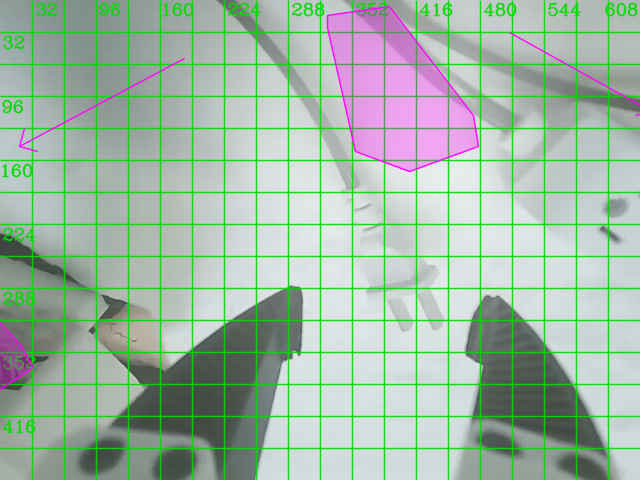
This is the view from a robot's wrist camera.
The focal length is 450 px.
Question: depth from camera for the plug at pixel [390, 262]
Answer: 14.3 cm

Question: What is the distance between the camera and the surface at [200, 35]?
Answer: 12.6 cm

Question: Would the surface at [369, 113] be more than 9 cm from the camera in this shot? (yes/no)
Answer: yes

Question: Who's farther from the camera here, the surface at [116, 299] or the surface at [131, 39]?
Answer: the surface at [116, 299]

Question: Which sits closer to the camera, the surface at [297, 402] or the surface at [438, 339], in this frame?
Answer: the surface at [438, 339]

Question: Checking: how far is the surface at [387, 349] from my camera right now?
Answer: 17.9 cm

